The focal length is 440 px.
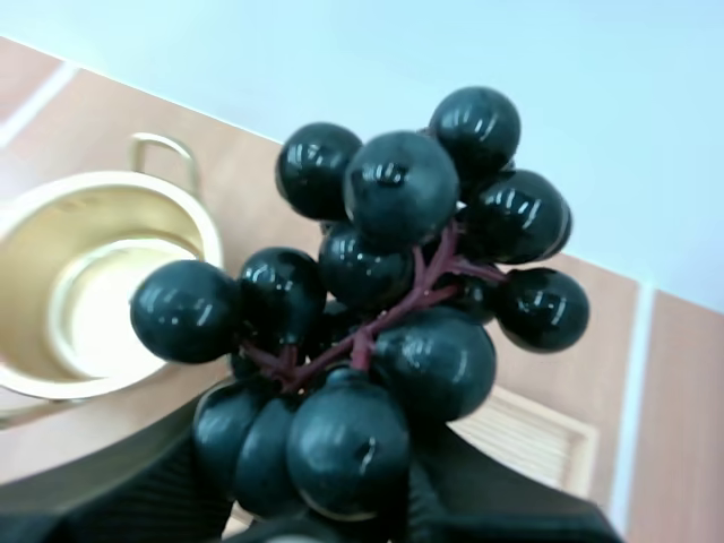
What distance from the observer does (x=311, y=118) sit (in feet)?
1.27

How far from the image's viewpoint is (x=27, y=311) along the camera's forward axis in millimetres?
311

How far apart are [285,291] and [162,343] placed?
26 millimetres

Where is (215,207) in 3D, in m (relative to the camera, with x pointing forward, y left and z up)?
(0.401, 0.137, 0.063)

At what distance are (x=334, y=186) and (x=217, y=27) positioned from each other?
12.59 inches

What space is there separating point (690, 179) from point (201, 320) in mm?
330

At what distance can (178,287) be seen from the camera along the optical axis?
0.08 metres

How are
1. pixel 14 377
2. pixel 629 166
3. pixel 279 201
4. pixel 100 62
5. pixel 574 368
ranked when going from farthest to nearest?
pixel 100 62 → pixel 279 201 → pixel 574 368 → pixel 629 166 → pixel 14 377

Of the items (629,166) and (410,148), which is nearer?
(410,148)

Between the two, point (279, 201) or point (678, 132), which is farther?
point (279, 201)

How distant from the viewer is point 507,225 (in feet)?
0.31

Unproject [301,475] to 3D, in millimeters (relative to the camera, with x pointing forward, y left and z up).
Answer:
(70, 10, -32)

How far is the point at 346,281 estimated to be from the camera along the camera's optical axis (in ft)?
0.30

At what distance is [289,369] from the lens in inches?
3.69

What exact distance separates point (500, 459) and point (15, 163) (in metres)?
0.49

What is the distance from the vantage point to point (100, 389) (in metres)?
0.26

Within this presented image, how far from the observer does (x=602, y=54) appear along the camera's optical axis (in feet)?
0.80

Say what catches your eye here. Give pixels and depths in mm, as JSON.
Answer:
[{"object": "grapes", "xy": [379, 318], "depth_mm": 96}, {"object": "pot", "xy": [85, 289], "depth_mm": 340}]
